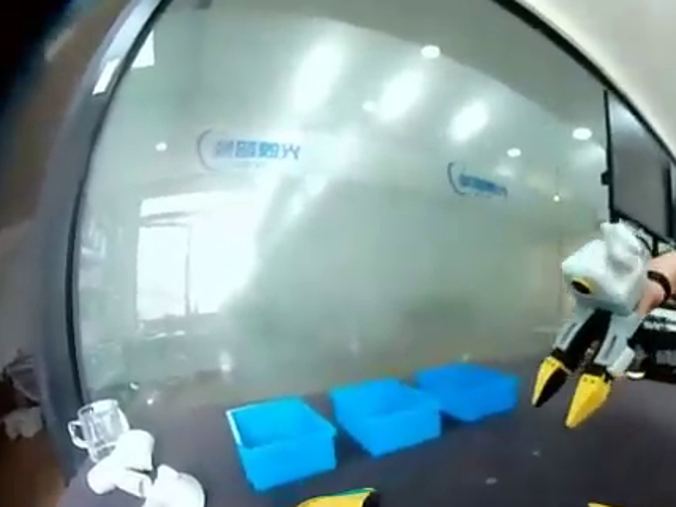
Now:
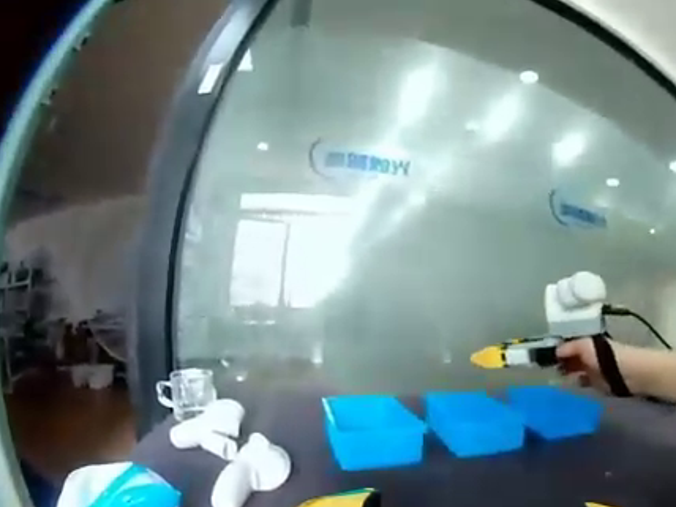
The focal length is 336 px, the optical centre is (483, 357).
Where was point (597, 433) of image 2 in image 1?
[517, 408]
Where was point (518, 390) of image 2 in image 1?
[430, 373]
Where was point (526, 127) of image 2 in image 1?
[427, 101]
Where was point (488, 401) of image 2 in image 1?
[401, 390]
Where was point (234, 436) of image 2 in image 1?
[148, 470]
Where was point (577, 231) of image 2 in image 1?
[477, 202]
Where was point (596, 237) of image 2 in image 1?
[497, 208]
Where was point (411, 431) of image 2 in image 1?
[320, 436]
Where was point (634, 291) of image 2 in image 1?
[537, 258]
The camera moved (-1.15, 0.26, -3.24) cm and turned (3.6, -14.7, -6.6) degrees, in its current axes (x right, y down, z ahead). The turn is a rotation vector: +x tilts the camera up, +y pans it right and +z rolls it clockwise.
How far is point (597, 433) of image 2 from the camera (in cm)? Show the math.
In image 1: (517, 408)
Lens distortion: too large to triangulate
Depth ≈ 57.1 cm
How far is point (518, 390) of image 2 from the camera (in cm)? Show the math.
In image 1: (430, 373)
Lens distortion: small
Corrected for the turn = (430, 373) rotated by (-3.6, 14.7, 6.6) degrees = (514, 393)
Shift in x = 514 - 518 = -4 px, too small to triangulate
Depth ≈ 65.4 cm
